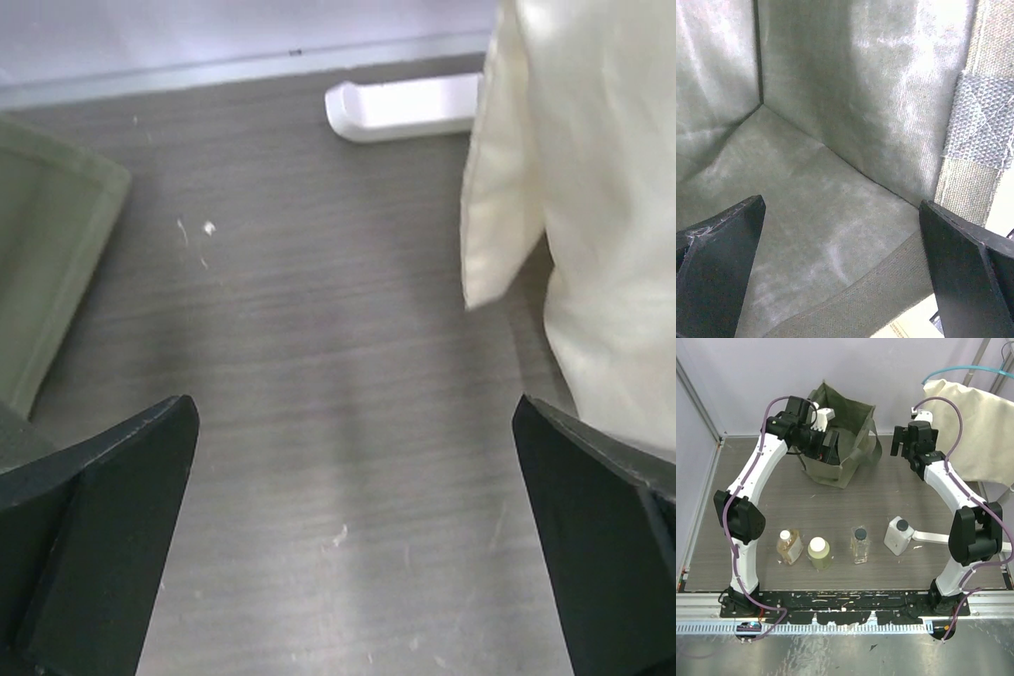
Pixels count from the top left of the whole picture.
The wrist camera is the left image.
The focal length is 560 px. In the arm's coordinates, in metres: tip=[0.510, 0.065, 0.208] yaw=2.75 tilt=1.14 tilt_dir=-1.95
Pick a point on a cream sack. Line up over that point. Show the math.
Cream sack: pixel (667, 211)
Where the gripper would land: (361, 455)
Offset right in the picture ≈ 0.089 m
Offset up in the picture ≈ 0.055 m
Picture right, in the arm's axes = (cos(yaw), sin(yaw)) = (cos(2.75), sin(2.75)) = (-0.924, 0.382)
Picture up, in the arm's axes = (-sin(yaw), cos(yaw)) = (-0.382, -0.924)
Move = offset right × picture right + offset up × picture up = 0.089 × (-0.924, 0.382) + 0.055 × (-0.382, -0.924) = (-0.103, -0.017) m
Goal = tip + move = (0.510, 0.065) + (-0.103, -0.017) = (0.407, 0.048) m
Distance to move = √((-0.103)² + (-0.017)²) = 0.104 m
Already lined up (within 0.02 m)? 0.104 ≥ 0.02, so no
